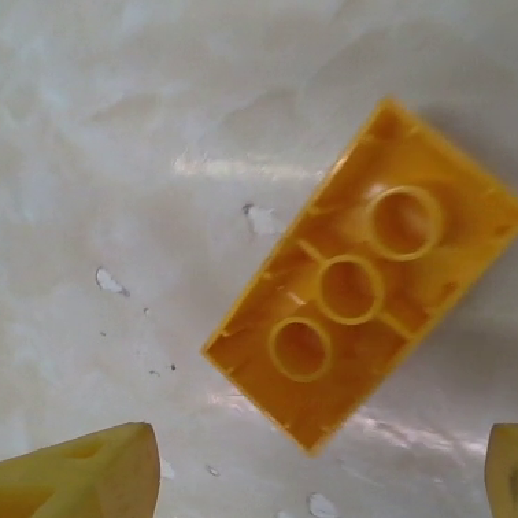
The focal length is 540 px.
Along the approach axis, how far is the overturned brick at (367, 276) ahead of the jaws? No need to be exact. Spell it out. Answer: two centimetres
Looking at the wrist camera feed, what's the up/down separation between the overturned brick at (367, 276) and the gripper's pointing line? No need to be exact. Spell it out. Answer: two centimetres up
